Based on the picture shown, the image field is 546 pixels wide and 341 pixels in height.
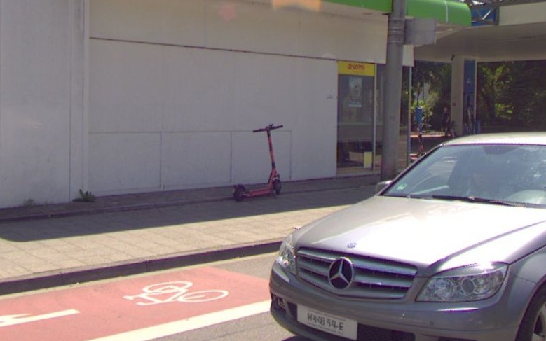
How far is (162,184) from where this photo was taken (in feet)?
37.8

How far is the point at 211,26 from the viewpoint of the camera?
12.0 meters

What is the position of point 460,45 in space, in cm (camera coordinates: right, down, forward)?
(956, -628, 3695)

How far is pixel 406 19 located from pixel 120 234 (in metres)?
8.21

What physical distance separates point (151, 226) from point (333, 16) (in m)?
7.16

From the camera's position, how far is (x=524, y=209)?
4.28 metres

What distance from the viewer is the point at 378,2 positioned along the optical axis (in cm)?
1354

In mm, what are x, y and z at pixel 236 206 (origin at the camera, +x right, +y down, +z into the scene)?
(-577, 530, 10710)

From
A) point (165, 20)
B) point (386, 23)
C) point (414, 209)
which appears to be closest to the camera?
point (414, 209)

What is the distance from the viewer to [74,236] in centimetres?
808

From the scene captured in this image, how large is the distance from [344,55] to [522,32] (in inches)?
746

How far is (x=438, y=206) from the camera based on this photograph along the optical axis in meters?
4.72

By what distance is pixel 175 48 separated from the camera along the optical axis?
11559mm

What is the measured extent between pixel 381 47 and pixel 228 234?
322 inches

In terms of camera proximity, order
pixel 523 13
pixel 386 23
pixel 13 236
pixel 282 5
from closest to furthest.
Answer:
pixel 13 236 → pixel 282 5 → pixel 386 23 → pixel 523 13

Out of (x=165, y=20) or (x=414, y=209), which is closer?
(x=414, y=209)

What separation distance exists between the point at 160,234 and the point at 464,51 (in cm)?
3495

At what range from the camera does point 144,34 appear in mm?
11041

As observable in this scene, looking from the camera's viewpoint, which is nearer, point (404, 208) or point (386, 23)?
point (404, 208)

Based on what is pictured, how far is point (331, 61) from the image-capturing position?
14538 mm

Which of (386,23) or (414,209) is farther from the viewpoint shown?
(386,23)

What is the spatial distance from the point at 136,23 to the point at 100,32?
69 centimetres

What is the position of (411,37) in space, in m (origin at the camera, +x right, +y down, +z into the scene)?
(2.72, -2.57, 14.13)
